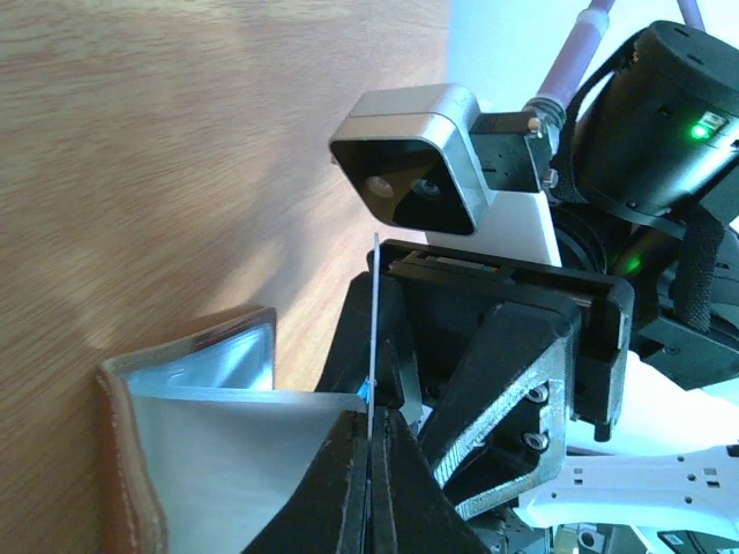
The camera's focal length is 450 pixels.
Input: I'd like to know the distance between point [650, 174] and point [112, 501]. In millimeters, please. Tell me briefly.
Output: The distance separating point [650, 174] and point [112, 501] is roughly 211 mm.
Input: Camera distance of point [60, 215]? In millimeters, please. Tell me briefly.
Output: The depth of point [60, 215] is 97 mm.
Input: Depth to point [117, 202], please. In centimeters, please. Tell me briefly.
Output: The distance from the camera to point [117, 202] is 11 cm.
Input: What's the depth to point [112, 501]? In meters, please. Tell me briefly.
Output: Relative to the camera, point [112, 501] sits at a depth of 0.12 m.
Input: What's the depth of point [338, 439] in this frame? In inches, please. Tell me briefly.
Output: Point [338, 439] lies at roughly 3 in from the camera.
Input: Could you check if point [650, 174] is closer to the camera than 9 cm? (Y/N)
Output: N
